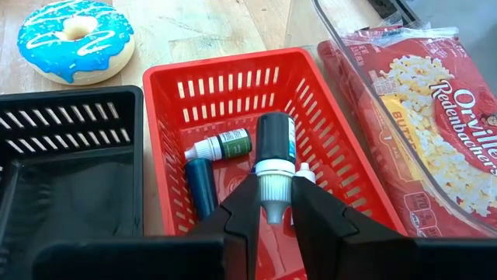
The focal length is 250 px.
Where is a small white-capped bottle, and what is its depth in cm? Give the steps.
Position in the image: (228, 145)
Edges: (185, 156), (250, 139)
Size in the image = sqrt((250 - 185)^2 + (156 - 139)^2) = 67 px
True size: about 5.0 cm
Depth = focal length * true size / size in the image = 250 * 5.0 / 67 = 18.7 cm
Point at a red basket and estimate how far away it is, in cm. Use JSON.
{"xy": [210, 96], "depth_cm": 18.5}
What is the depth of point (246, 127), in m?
0.208
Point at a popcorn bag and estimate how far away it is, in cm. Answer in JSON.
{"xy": [436, 97], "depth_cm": 18.1}
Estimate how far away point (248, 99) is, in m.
0.200
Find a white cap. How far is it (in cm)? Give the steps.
Position in the image: (275, 170)
Edges: (275, 159), (275, 223)
Size in the image = 223 - 159 = 64 px
True size: about 2.7 cm
Depth = focal length * true size / size in the image = 250 * 2.7 / 64 = 10.5 cm
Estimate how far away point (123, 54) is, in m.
0.208
